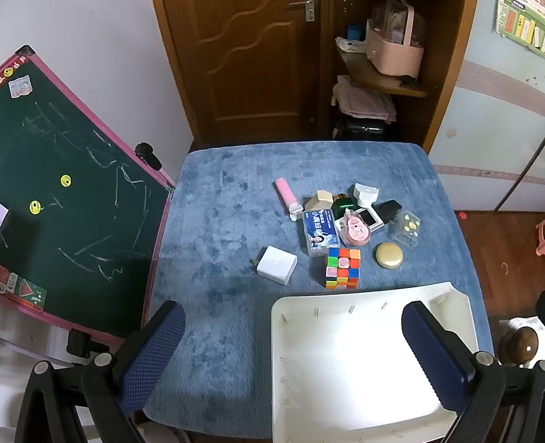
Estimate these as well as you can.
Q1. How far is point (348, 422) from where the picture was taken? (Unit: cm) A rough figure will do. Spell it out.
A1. twenty-nine centimetres

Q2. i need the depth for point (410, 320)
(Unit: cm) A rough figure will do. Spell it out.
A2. nine centimetres

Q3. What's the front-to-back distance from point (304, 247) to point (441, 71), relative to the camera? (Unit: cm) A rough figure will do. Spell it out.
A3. fourteen centimetres

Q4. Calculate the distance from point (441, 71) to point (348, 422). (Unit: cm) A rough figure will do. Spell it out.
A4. ninety-eight centimetres

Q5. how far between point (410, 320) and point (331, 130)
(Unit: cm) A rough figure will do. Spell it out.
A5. one hundred fifty-eight centimetres

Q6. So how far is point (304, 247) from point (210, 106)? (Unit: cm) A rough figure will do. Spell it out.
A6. one hundred thirty-two centimetres

